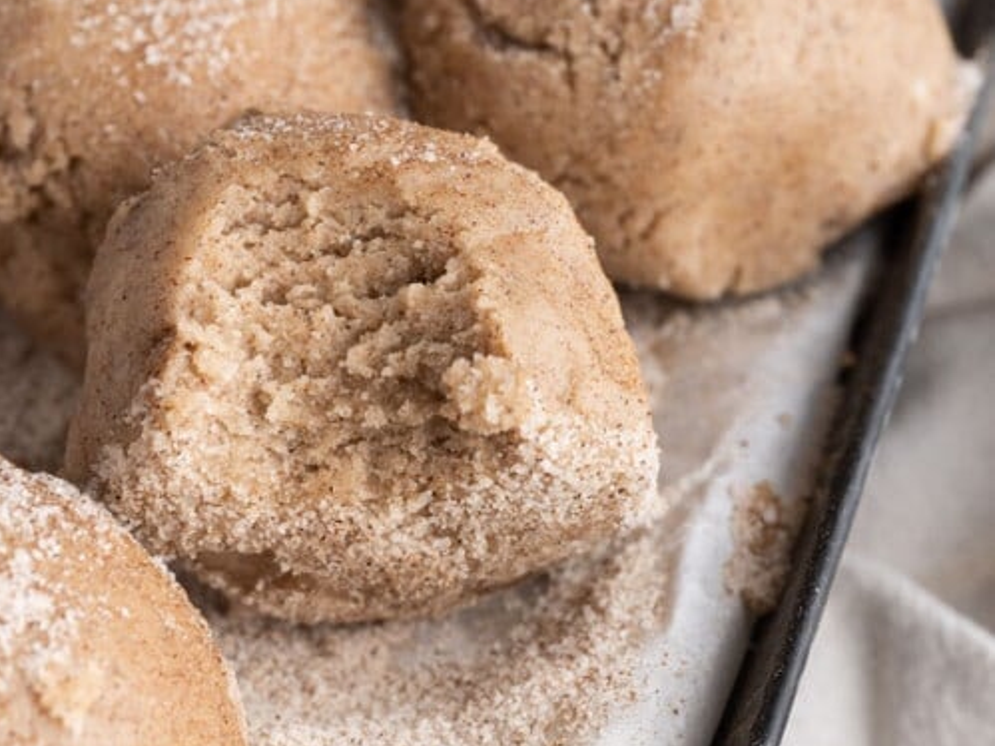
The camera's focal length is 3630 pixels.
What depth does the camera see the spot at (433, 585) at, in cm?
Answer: 32.5 cm.
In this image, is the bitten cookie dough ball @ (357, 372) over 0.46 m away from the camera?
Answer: No.
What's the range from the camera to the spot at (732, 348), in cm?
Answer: 35.8 cm.
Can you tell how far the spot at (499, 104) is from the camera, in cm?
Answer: 35.2 cm.
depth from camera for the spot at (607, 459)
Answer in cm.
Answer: 31.2 cm.
